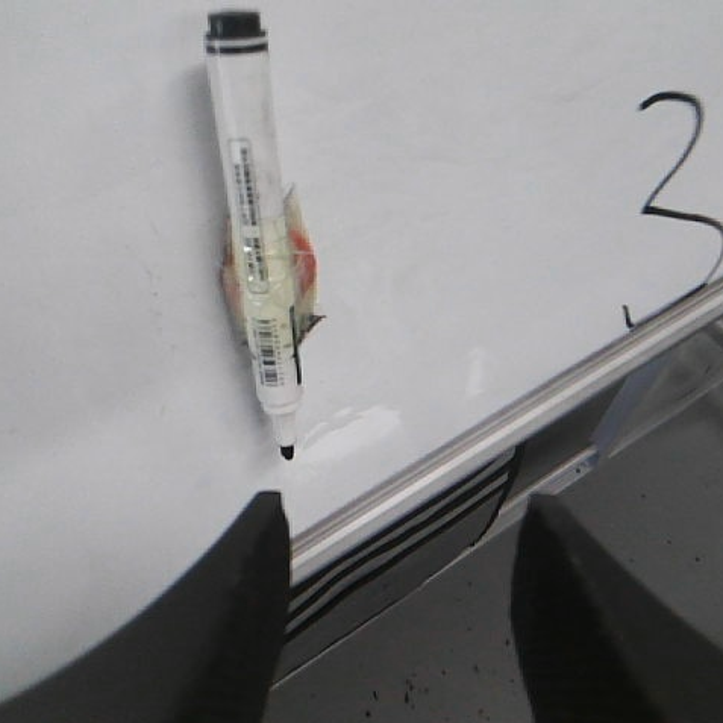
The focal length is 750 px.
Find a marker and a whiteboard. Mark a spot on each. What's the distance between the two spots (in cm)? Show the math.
Marker: pixel (238, 59), depth ≈ 18.6 cm
Whiteboard: pixel (473, 155), depth ≈ 26.1 cm
Gap in the image plane ≈ 6.5 cm
Depth gap = 26.1 − 18.6 = 7.5 cm
Straight-line distance = √(gap in the image plane² + depth gap²) = √(6.5² + 7.5²) = 9.9 cm
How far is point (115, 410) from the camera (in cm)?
23.5
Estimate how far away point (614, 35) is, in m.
0.267
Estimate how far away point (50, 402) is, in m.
0.224
